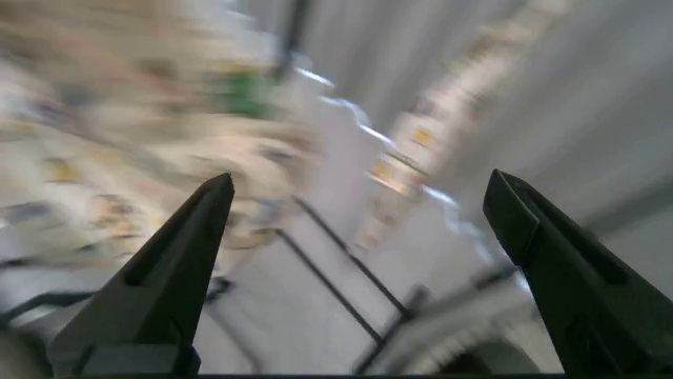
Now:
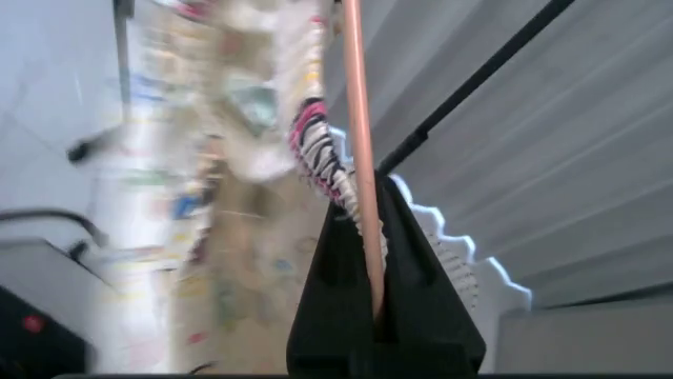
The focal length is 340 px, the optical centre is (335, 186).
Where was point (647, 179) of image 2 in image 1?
out of view
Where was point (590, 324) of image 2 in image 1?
out of view
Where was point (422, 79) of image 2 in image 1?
[563, 157]
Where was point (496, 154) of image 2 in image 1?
[655, 248]
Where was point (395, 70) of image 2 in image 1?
[531, 144]
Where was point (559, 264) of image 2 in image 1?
out of view
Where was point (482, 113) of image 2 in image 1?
[639, 200]
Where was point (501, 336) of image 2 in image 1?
out of view
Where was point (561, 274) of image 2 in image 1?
out of view
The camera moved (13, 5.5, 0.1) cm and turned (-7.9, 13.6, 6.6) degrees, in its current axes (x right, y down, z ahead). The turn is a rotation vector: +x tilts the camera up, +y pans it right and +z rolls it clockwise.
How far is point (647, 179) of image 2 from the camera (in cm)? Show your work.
Same point in image 1: out of view, so can't triangulate
Estimated depth ≈ 107.3 cm
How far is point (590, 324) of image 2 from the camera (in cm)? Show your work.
Same point in image 1: out of view, so can't triangulate
Estimated depth ≈ 122.4 cm
